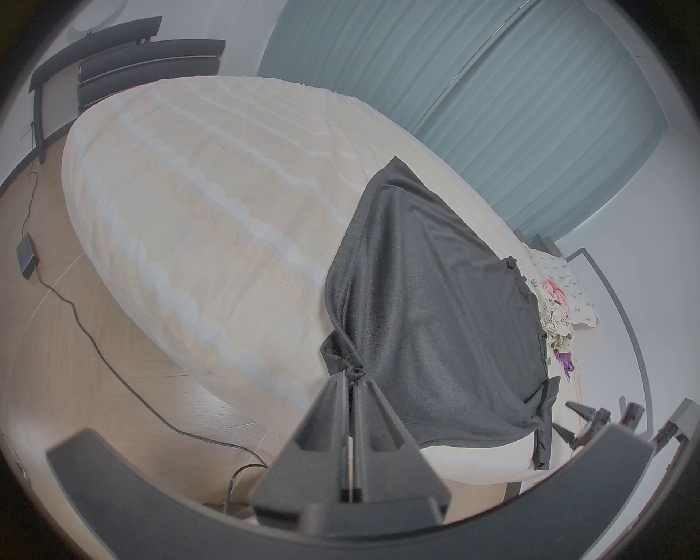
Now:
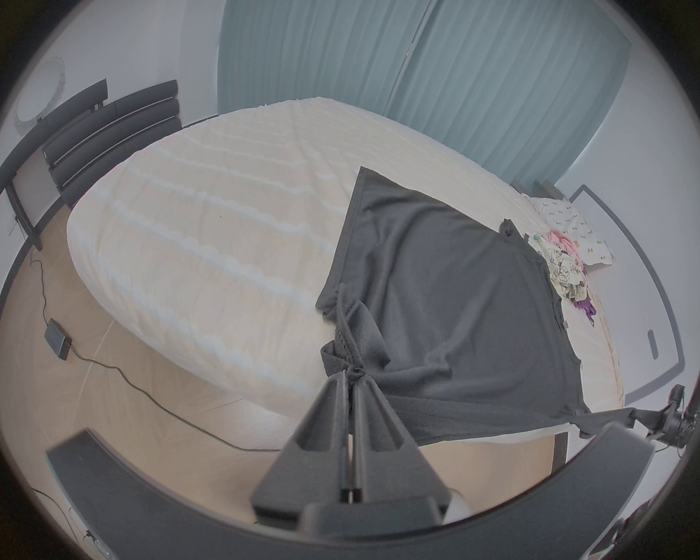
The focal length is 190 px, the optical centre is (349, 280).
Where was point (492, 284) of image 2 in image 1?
[494, 310]
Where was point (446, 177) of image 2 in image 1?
[460, 201]
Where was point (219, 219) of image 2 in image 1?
[221, 150]
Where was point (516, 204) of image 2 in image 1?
[516, 249]
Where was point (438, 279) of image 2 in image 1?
[446, 285]
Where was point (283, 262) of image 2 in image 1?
[277, 209]
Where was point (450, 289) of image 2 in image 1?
[457, 300]
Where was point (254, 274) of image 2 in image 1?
[238, 210]
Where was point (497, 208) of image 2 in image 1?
[501, 246]
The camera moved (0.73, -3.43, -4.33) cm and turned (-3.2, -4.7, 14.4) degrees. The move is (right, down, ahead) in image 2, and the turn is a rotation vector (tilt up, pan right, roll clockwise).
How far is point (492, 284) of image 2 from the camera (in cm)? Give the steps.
In image 1: (494, 310)
Lens distortion: too large to triangulate
Estimated depth ≈ 27.8 cm
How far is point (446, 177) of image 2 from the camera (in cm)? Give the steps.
In image 1: (460, 201)
Lens distortion: too large to triangulate
Estimated depth ≈ 52.6 cm
